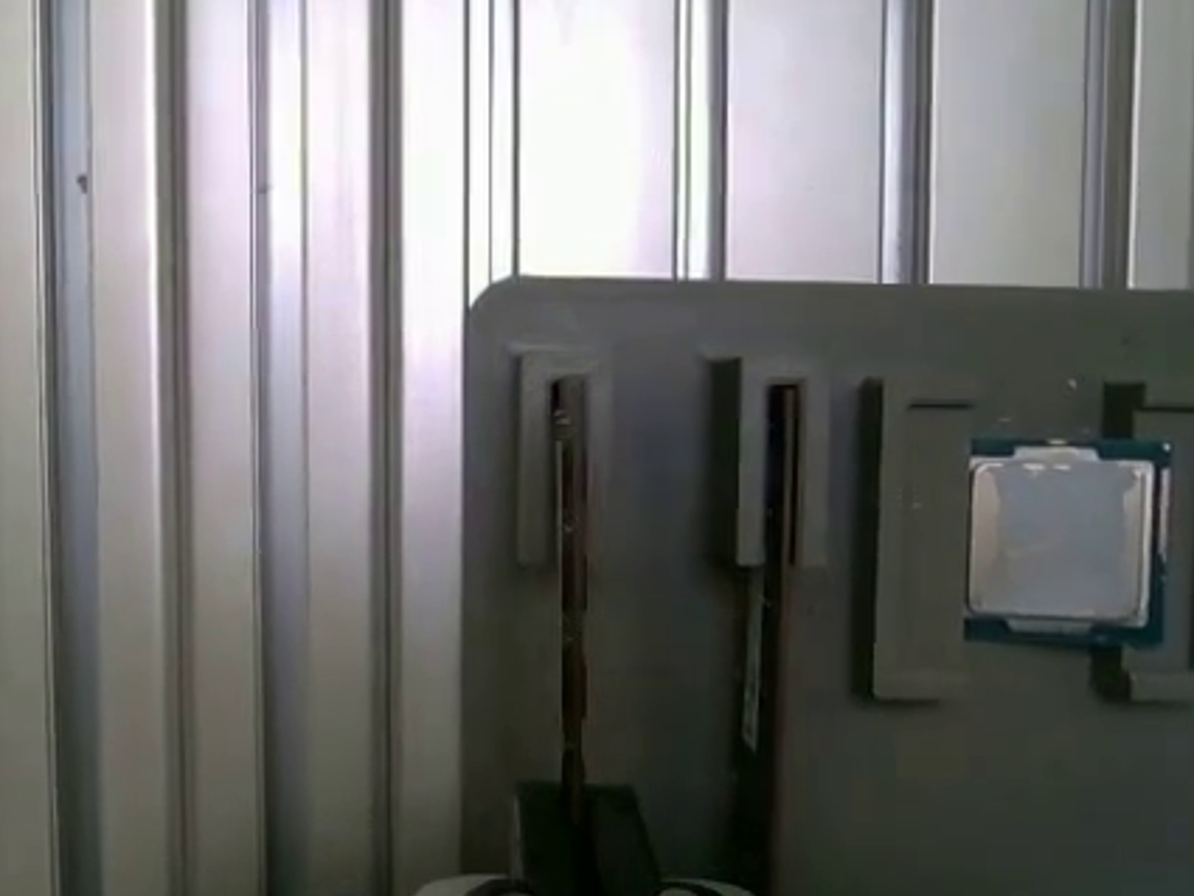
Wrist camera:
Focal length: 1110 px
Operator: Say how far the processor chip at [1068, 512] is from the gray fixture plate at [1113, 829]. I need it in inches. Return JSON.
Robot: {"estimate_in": 2.5}
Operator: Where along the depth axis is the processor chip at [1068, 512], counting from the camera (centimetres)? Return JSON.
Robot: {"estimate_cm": 19.7}
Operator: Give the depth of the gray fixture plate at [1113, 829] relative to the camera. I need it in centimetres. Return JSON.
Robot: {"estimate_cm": 21.0}
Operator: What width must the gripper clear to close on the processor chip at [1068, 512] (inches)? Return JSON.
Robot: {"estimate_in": 1.3}
